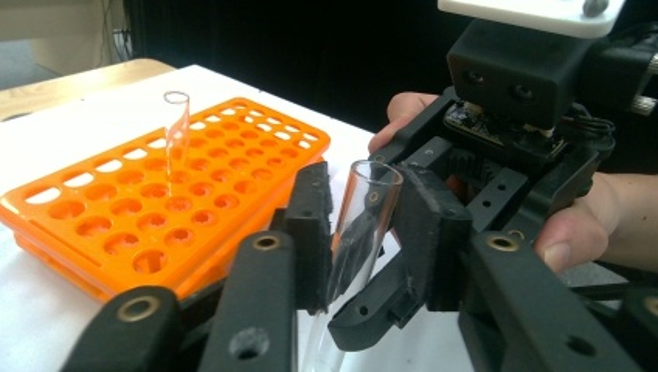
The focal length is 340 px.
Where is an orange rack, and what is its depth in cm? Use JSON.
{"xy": [129, 227], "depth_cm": 20.6}
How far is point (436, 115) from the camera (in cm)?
15.5
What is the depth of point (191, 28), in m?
1.288
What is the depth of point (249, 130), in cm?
32.7
